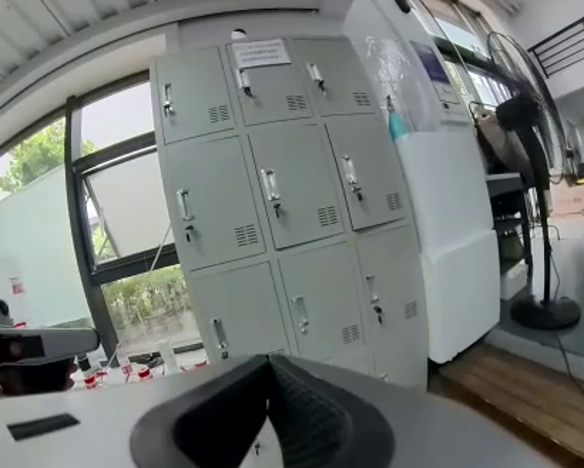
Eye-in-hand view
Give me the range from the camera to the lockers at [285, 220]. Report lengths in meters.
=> Somewhere near 0.724 m.
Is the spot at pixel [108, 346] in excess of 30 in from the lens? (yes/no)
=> Yes.
